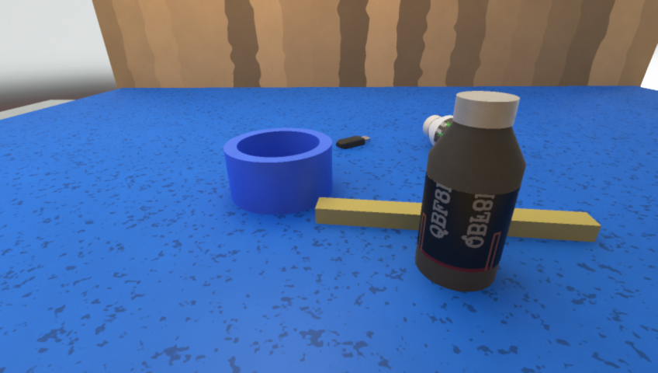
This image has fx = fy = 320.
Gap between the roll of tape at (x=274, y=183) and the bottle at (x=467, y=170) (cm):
9.9 cm
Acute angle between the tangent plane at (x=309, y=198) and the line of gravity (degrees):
0°
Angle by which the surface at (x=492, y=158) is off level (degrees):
61°
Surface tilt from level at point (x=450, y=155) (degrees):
61°
